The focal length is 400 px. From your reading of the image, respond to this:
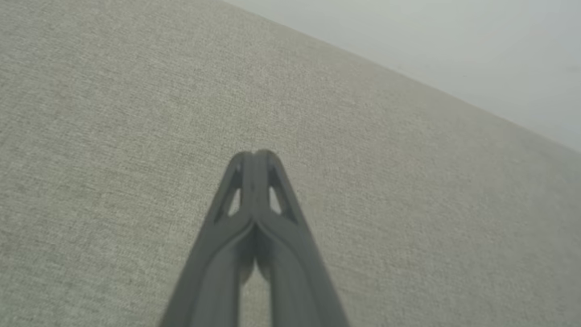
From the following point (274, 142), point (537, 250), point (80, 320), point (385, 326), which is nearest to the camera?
point (80, 320)

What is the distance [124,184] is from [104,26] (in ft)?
0.518

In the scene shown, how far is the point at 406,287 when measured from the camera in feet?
0.781

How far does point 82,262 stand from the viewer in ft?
0.560

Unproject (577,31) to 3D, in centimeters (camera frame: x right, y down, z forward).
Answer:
(45.6, -21.0, 62.8)

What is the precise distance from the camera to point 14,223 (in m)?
0.167

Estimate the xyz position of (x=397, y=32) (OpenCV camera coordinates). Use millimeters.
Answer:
(172, -211, 633)

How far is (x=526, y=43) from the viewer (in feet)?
2.106

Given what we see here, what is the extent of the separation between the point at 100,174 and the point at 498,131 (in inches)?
16.45

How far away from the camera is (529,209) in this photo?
35.4 cm

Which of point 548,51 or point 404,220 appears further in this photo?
point 548,51

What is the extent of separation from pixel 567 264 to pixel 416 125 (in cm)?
16.2

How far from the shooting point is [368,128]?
1.112 ft

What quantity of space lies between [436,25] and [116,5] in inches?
19.41

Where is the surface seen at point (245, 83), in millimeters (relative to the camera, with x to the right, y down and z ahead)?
(-36, -64, 311)

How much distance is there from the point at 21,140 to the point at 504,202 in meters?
0.355

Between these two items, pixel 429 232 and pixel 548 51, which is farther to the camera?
pixel 548 51

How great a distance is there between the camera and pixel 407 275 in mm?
244

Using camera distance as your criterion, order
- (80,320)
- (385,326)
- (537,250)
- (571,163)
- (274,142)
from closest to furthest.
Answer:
(80,320)
(385,326)
(274,142)
(537,250)
(571,163)

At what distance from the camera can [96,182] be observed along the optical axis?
197 millimetres

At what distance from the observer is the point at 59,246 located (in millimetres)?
170

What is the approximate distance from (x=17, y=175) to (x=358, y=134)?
0.236m
